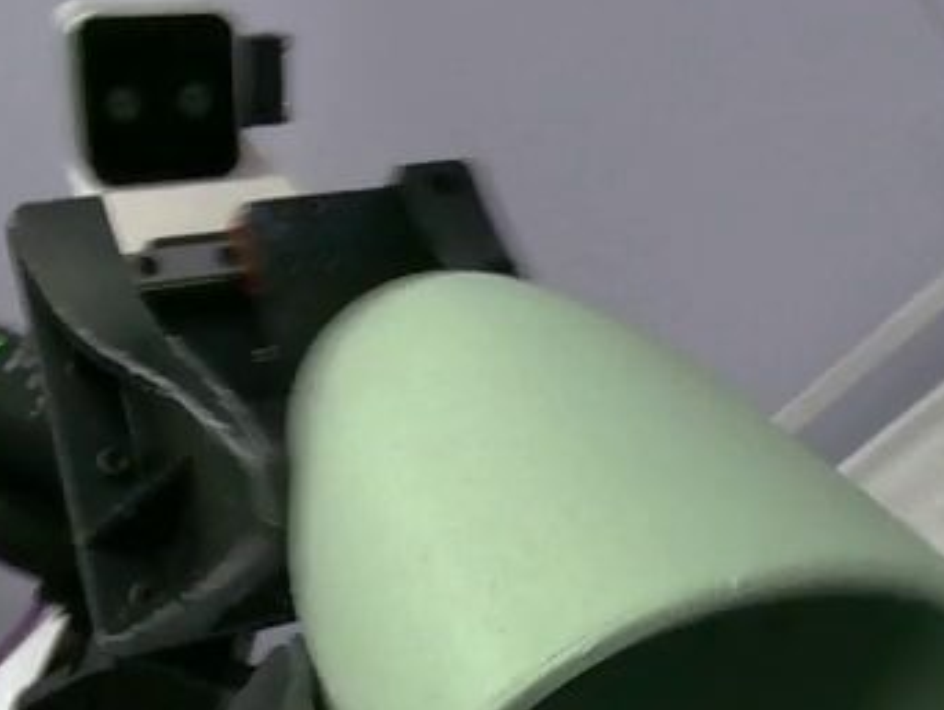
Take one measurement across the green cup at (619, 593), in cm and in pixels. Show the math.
Real size ≈ 6.1 cm
Edges: (321, 684), (886, 513)
Size in pixels = √((886 - 321)² + (684 - 513)²) = 590 px
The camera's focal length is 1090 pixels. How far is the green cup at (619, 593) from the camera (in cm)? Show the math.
Distance = focal length × real size / size in pixels = 1090 × 6.1 / 590 = 11.3 cm
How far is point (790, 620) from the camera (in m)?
0.144
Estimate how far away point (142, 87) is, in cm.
25.9
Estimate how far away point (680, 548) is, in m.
0.099
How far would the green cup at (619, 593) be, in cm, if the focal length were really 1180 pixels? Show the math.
Distance = focal length × real size / size in pixels = 1180 × 6.1 / 590 = 12.2 cm
